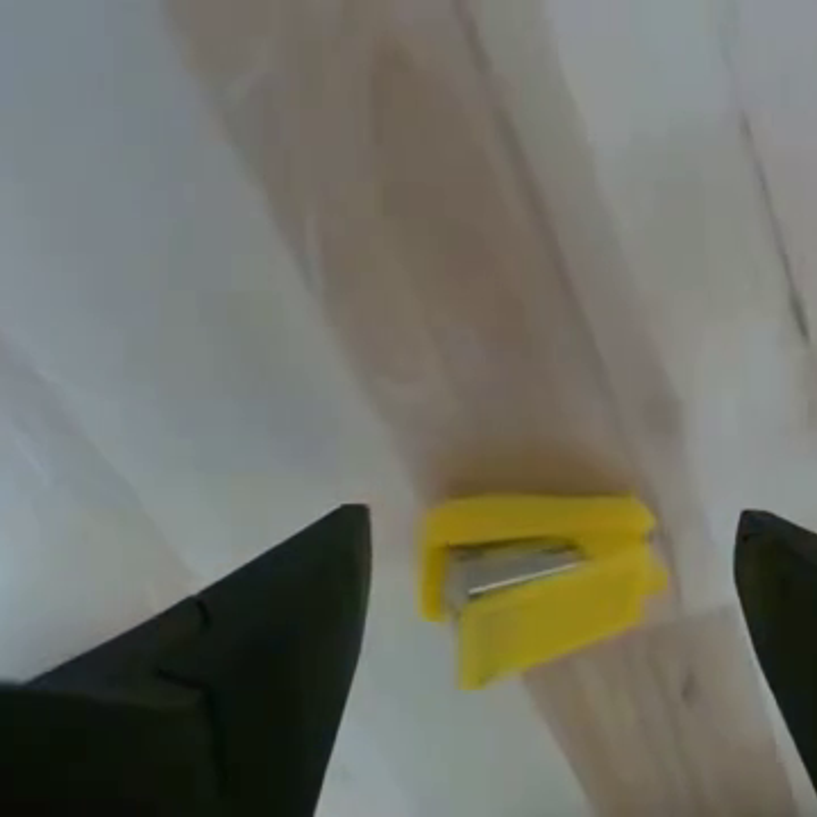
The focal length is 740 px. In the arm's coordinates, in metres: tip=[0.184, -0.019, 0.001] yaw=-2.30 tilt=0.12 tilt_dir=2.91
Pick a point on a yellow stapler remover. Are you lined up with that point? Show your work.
Yellow stapler remover: at (543, 575)
Spot straight below the gripper: (551, 499)
Gap right in the image ~ -0.002 m
Gap up in the image ~ -0.008 m
Image right, in the arm's axes = (cos(yaw), sin(yaw)) = (cos(-2.30), sin(-2.30)) = (-0.666, -0.746)
Image up, in the arm's axes = (-sin(yaw), cos(yaw)) = (0.746, -0.666)
Move = gap right * image right + gap up * image up = -0.002 * (-0.666, -0.746) + (-0.008) * (0.746, -0.666) = (-0.005, 0.007) m
New position = tip + move = (0.184, -0.019) + (-0.005, 0.007) = (0.179, -0.012) m
Length of the move = sqrt((-0.005)**2 + 0.007**2) = 0.009 m
Lined up (within 0.02 m)? 0.009 < 0.02, so yes
